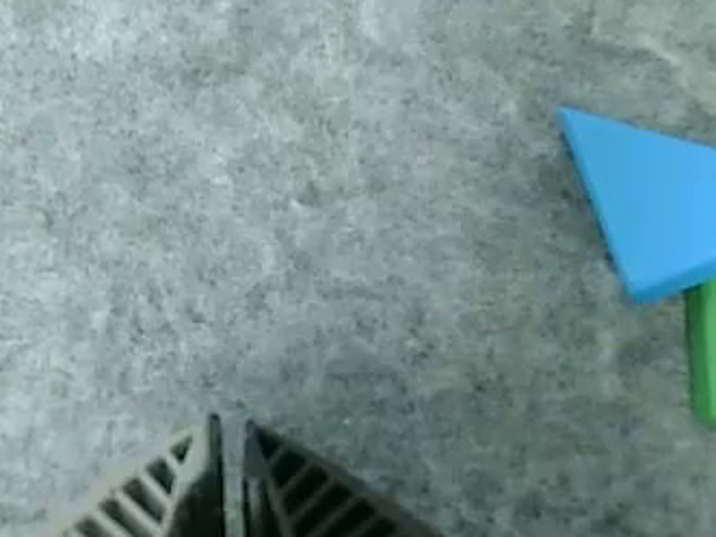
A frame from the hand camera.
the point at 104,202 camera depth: 0.149 meters
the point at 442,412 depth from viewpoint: 0.143 meters
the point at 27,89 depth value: 0.153 meters
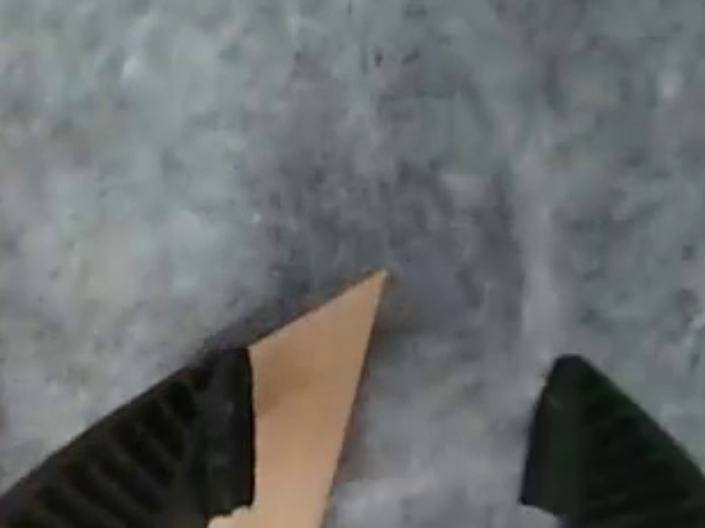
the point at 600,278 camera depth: 0.143 meters
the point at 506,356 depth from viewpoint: 0.145 meters
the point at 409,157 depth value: 0.136 meters
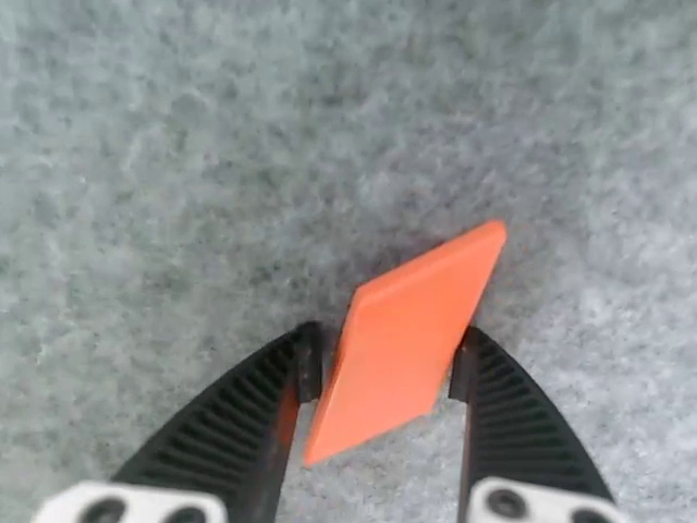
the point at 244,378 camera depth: 0.103 meters
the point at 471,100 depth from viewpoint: 0.103 meters
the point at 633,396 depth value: 0.133 meters
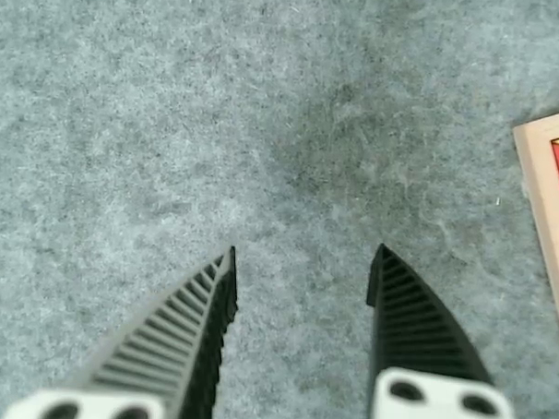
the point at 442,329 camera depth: 0.091 meters
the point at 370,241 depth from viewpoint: 0.176 meters
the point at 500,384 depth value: 0.182 meters
